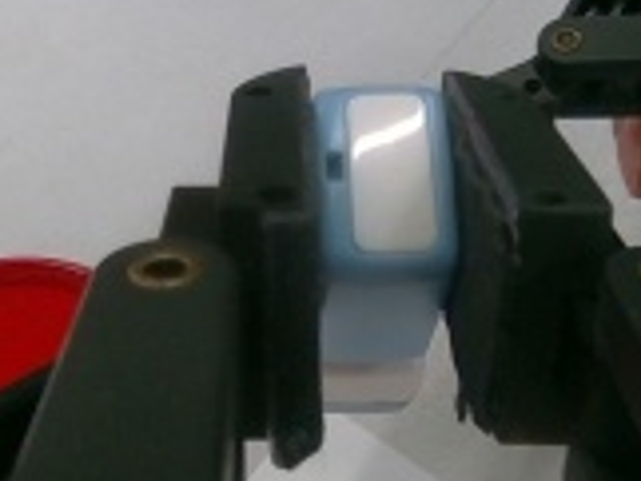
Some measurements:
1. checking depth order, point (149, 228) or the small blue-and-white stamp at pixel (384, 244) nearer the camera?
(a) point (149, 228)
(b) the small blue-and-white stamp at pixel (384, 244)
(b)
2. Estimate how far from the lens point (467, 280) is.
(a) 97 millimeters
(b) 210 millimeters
(a)
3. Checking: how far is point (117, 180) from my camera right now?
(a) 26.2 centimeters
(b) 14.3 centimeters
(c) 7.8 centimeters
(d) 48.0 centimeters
(a)
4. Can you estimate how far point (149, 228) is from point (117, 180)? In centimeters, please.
2.1 centimeters
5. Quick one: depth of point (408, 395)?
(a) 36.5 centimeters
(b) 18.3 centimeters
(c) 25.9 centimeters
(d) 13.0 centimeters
(d)
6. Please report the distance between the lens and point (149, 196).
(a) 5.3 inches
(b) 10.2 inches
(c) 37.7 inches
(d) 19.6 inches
(b)
